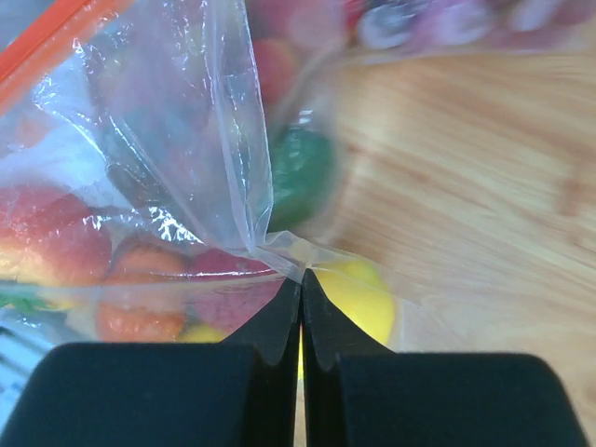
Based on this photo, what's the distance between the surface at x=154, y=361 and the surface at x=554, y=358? 317 mm
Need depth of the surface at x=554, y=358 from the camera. 265 mm
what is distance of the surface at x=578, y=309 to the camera 257 mm
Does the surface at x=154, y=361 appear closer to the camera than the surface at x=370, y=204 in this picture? yep
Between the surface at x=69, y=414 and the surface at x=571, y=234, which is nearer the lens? the surface at x=69, y=414
